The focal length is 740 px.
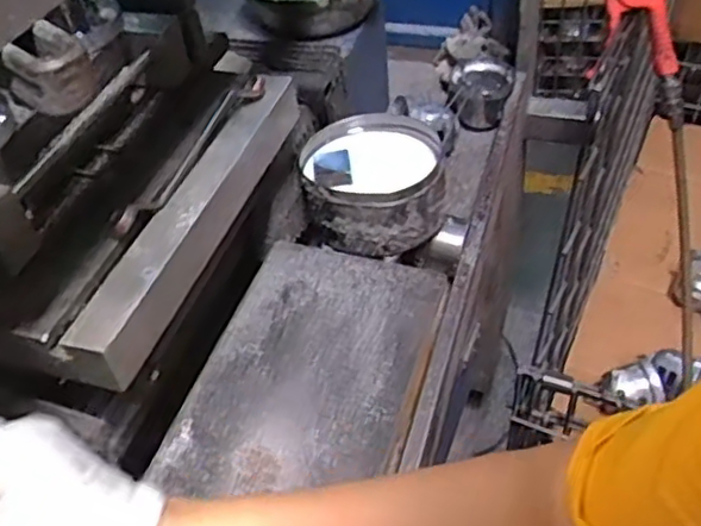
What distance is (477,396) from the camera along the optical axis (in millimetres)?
1327

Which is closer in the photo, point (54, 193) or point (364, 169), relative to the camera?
point (54, 193)

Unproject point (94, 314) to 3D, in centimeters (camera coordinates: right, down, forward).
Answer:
(-17.1, 3.5, 49.9)

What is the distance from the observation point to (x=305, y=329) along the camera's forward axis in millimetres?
686

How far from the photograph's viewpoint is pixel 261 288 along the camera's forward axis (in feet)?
2.40

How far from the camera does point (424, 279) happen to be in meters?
0.72

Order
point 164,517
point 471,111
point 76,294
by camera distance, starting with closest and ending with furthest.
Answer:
point 164,517, point 76,294, point 471,111

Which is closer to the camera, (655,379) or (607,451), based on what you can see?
(607,451)

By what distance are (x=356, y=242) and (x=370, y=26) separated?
354 mm

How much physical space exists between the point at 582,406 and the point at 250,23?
2.097 ft

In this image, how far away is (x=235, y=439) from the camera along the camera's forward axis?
2.006 feet

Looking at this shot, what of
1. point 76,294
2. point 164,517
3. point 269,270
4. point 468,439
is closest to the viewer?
point 164,517

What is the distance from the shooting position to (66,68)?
340 mm

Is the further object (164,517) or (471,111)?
(471,111)

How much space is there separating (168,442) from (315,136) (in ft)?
1.21

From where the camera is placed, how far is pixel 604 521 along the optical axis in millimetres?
340

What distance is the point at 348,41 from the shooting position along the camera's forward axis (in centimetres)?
91.4

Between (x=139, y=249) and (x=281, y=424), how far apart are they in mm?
187

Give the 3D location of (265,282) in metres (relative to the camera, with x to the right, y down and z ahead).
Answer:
(-0.084, 0.019, 0.735)

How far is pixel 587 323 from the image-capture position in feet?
3.97

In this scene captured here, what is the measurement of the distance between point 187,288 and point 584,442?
0.31 meters

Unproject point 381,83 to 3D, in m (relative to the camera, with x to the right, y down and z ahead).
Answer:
(0.047, -0.270, 1.102)

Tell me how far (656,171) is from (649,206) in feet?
0.35
